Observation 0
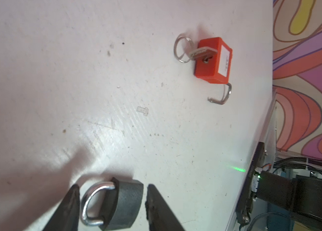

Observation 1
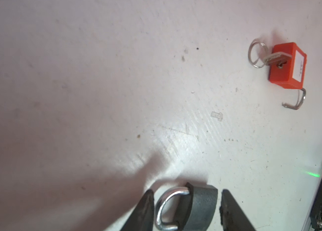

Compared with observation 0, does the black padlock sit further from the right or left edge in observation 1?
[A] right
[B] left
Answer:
B
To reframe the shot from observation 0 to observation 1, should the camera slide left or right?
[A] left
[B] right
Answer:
A
